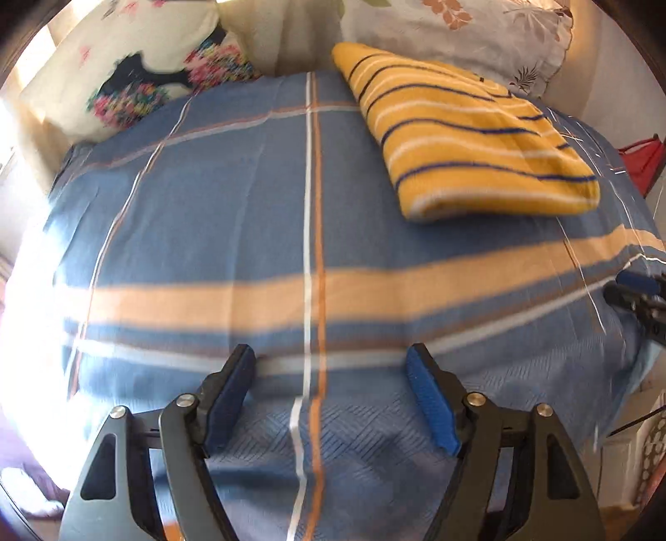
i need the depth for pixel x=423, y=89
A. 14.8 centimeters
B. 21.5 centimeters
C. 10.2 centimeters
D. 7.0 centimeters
A. 14.8 centimeters
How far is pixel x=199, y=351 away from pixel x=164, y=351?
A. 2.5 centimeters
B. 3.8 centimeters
A. 2.5 centimeters
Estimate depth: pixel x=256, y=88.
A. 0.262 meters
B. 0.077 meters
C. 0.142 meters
A. 0.262 meters
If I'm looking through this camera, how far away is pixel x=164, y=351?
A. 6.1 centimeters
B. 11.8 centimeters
B. 11.8 centimeters
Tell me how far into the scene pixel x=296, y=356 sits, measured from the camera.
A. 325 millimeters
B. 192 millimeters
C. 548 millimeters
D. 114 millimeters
D. 114 millimeters
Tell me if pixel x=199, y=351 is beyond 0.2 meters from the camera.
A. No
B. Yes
A. No
